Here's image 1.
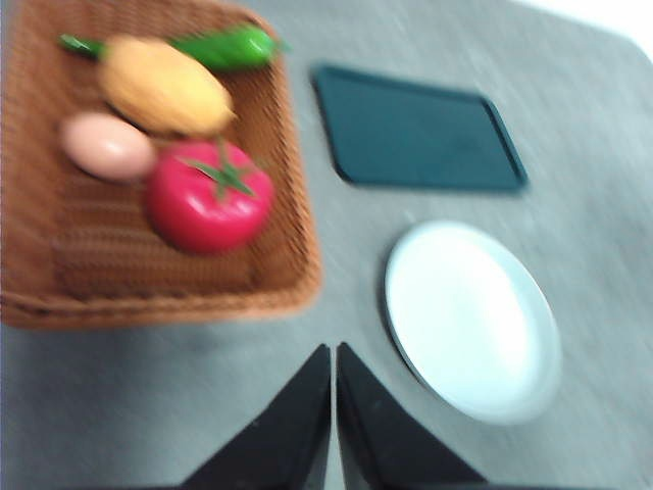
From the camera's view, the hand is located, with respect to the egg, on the right.
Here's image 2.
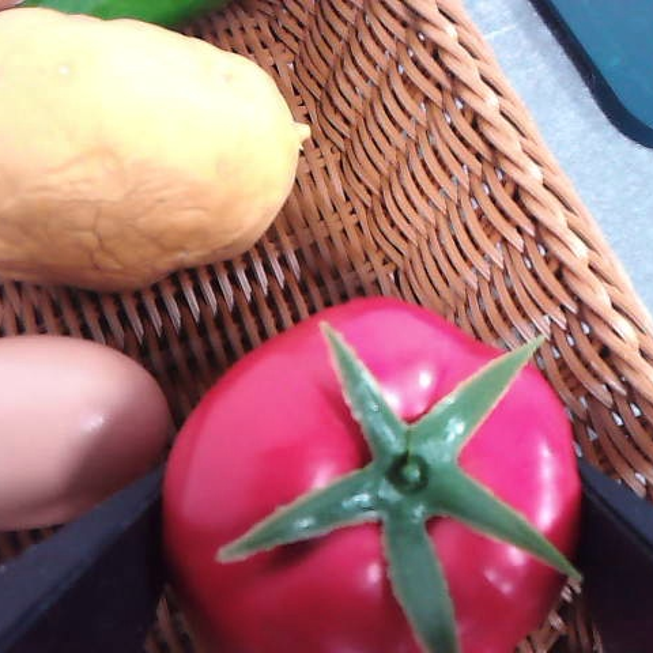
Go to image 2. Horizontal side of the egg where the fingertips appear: right
